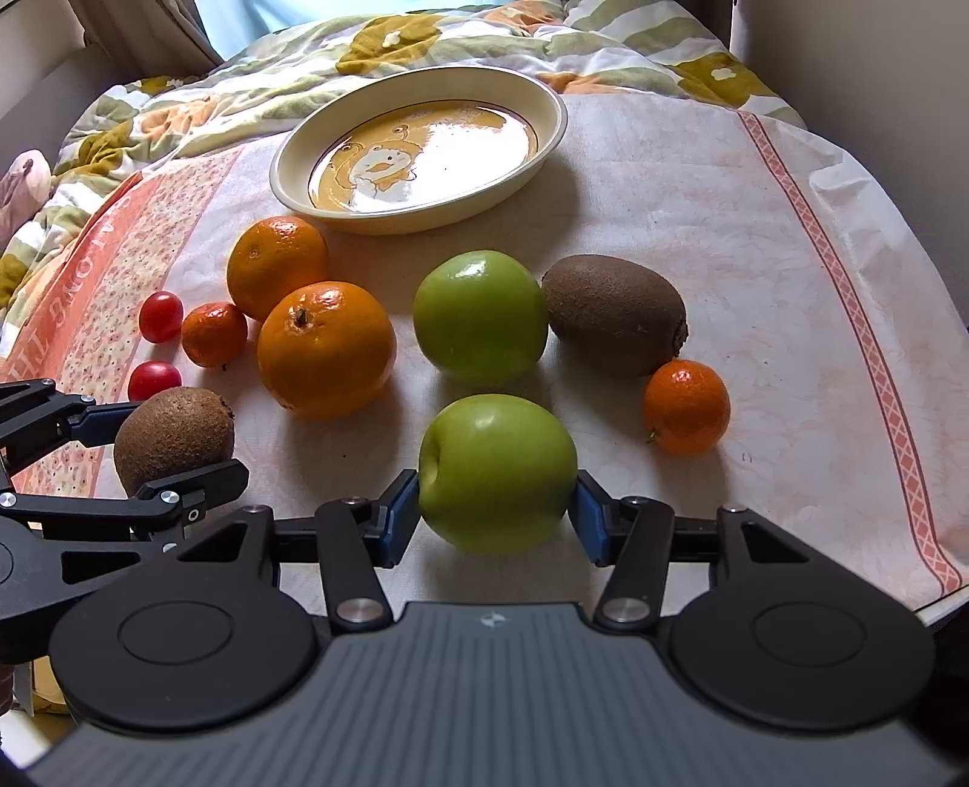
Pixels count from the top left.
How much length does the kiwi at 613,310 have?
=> 66 millimeters
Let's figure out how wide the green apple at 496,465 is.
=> 45 millimeters
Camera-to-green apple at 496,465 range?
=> 117 millimeters
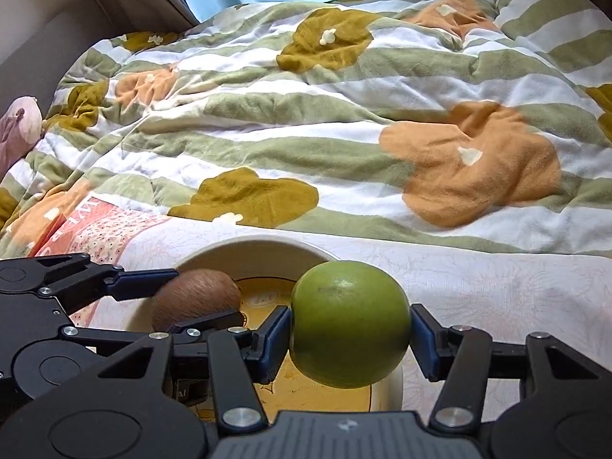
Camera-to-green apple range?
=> 117 millimeters
